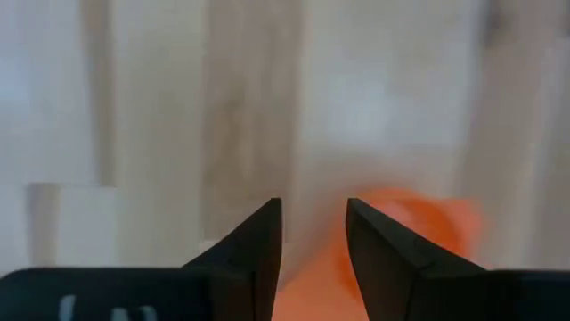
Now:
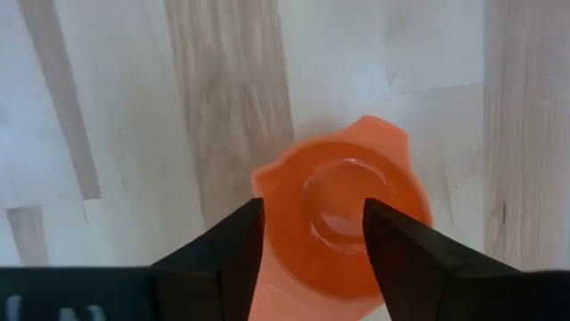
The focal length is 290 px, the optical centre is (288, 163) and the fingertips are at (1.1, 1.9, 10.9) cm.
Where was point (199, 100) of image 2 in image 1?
[219, 114]
